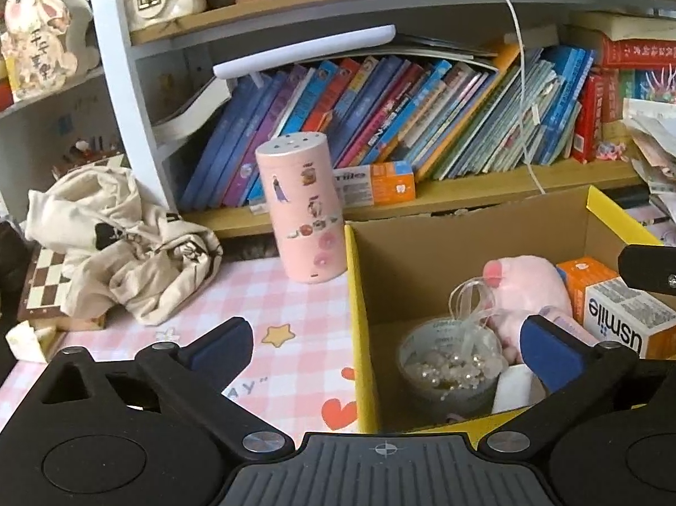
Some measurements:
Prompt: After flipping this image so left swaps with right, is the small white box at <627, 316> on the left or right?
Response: left

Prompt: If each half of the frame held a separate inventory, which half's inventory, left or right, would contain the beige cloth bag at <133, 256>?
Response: left

